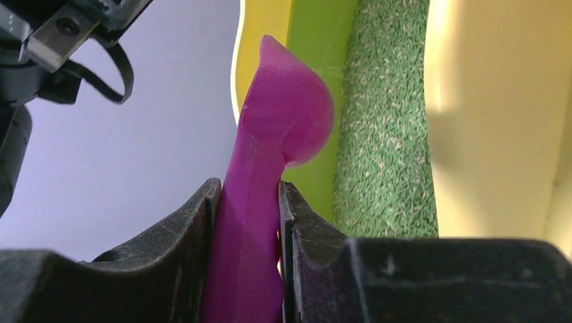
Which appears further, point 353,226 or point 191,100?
point 191,100

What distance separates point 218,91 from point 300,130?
502 mm

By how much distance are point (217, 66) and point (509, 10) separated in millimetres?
542

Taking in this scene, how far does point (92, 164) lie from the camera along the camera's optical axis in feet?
1.885

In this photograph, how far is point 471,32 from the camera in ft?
0.463

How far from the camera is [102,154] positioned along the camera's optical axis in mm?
578

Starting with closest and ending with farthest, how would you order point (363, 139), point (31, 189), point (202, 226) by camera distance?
1. point (202, 226)
2. point (363, 139)
3. point (31, 189)

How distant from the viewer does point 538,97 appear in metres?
0.151

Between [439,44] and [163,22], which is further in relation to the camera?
[163,22]

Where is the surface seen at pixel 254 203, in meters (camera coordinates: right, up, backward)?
(-0.011, -0.014, -0.126)

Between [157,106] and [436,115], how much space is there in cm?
53.4

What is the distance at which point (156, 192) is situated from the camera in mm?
637

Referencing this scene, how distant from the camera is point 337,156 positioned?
0.413m

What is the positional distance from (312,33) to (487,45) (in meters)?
0.269

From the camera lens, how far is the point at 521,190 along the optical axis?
15.5cm

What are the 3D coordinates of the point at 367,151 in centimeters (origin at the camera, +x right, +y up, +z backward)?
(7.9, 1.0, -36.1)

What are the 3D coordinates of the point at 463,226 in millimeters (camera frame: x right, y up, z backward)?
(75, -27, -160)

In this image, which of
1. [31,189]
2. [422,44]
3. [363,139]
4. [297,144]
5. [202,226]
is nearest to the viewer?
[202,226]

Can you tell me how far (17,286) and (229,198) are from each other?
0.095 meters

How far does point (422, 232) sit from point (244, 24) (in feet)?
0.778

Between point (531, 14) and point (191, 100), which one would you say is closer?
point (531, 14)

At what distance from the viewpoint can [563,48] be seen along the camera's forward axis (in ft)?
0.497

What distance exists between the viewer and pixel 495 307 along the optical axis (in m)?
0.033
